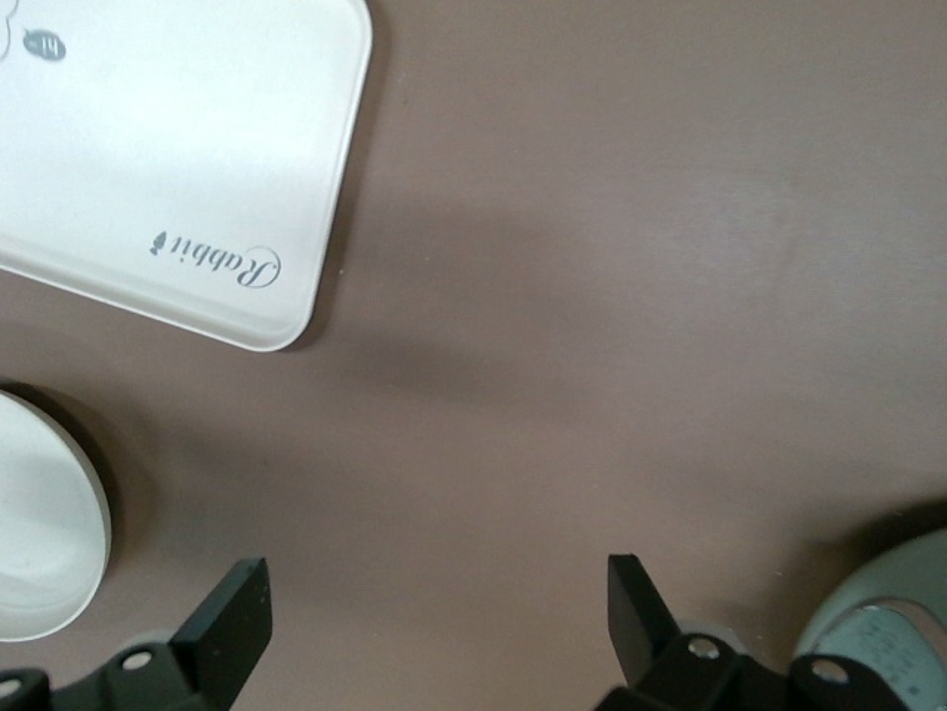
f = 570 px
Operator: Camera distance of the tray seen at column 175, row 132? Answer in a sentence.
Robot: The image puts the tray seen at column 175, row 132 at a depth of 34.6 centimetres.
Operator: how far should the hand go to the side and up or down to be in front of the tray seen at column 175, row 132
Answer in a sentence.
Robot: The gripper is lined up with the tray seen at column 175, row 132 once it moves 17.1 centimetres to the left and 17.5 centimetres up.
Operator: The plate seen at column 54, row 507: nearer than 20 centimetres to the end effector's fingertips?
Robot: No.
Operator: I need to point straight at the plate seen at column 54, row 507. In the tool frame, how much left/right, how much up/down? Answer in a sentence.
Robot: The alignment correction needed for the plate seen at column 54, row 507 in the tool frame is 29.4 centimetres to the left and 7.7 centimetres down.
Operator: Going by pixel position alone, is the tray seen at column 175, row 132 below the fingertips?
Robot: No.
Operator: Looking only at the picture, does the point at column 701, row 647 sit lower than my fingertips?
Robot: Yes.
